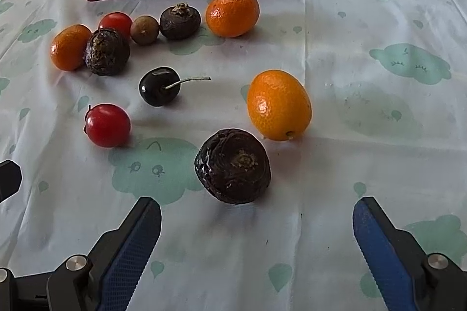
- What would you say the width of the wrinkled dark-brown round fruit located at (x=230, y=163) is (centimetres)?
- 3.8 cm
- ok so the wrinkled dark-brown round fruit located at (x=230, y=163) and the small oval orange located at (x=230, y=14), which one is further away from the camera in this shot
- the small oval orange
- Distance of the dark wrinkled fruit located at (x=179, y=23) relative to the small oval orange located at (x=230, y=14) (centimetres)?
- 4.6 cm
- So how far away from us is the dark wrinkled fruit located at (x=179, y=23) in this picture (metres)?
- 0.226 m
